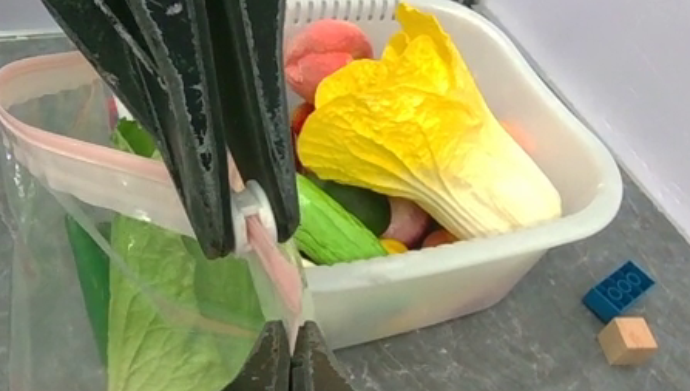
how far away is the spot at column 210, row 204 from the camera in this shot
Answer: 13.3 centimetres, roughly.
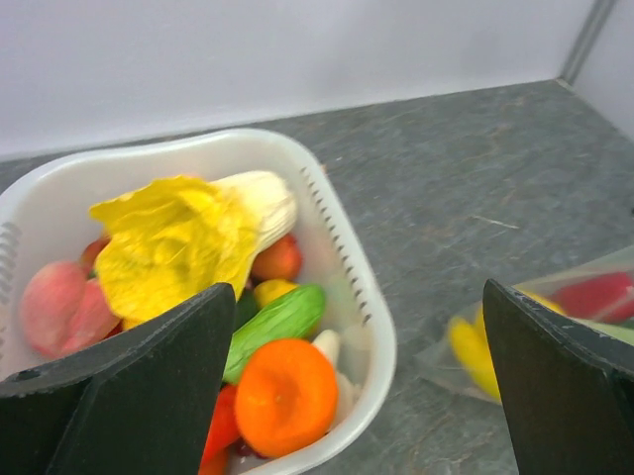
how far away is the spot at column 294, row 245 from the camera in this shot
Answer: 48.4 centimetres, roughly.
